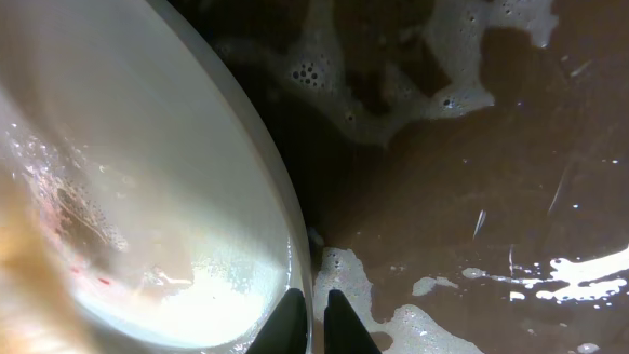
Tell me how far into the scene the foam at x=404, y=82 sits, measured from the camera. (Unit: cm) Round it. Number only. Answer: 7
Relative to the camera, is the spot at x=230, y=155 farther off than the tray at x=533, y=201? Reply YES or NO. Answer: YES.
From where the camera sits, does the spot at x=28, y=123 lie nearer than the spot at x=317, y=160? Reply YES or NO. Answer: NO.
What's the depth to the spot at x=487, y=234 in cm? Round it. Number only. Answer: 8
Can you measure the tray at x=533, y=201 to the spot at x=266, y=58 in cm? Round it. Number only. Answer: 7
